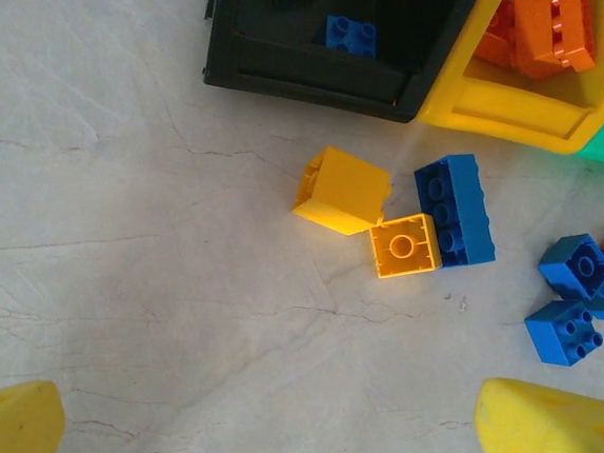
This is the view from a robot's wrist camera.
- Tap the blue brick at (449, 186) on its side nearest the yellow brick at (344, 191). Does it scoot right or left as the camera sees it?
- Right
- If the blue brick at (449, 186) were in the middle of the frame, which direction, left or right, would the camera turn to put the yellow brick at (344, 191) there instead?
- Left
